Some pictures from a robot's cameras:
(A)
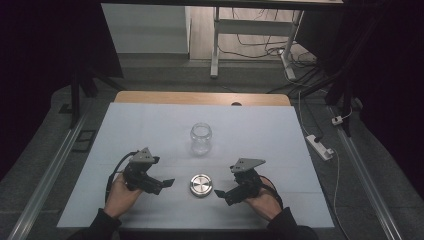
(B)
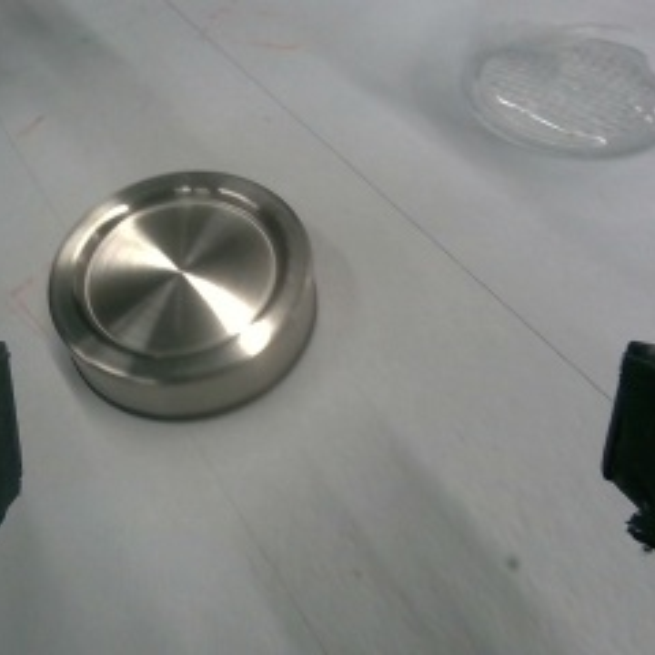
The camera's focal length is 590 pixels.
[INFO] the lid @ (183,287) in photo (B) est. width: 6.9 cm.
